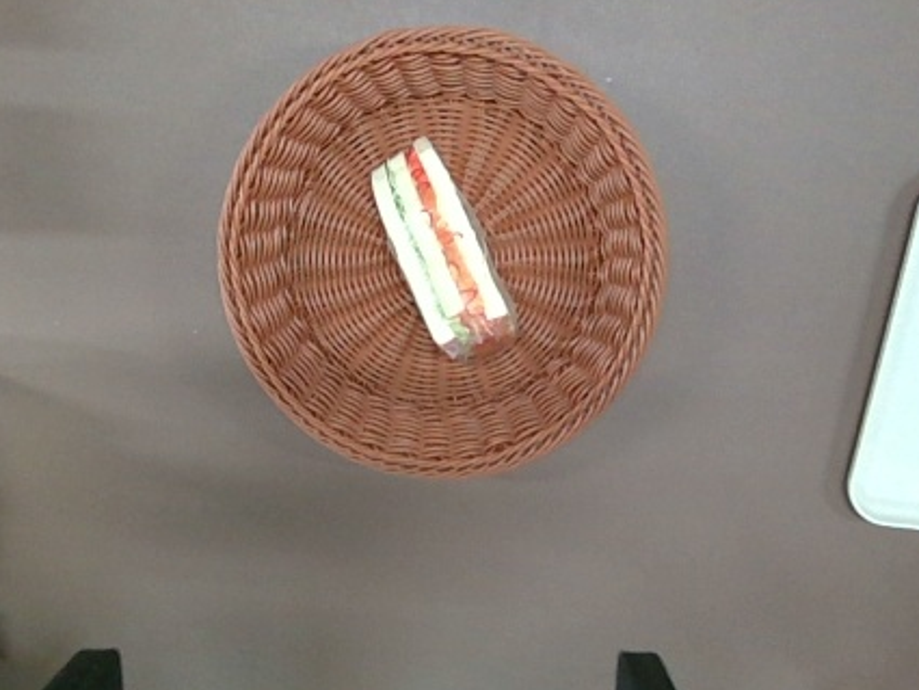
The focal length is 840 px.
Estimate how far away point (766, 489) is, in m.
0.640
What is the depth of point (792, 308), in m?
0.605
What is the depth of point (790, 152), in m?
0.578
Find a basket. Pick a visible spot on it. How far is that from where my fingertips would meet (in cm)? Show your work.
Where the fingertips would meet: pixel (376, 664), depth ≈ 16.3 cm
Basket: pixel (541, 152), depth ≈ 57.0 cm
Ahead = object depth − fingertip depth = 57.0 − 16.3 = 40.7 cm
Right of the fingertips ≈ 8.2 cm
Down from the fingertips ≈ -21.8 cm
Distance = √(ahead² + right² + down²) = √(40.7² + 8.2² + (-21.8)²) = 46.9 cm
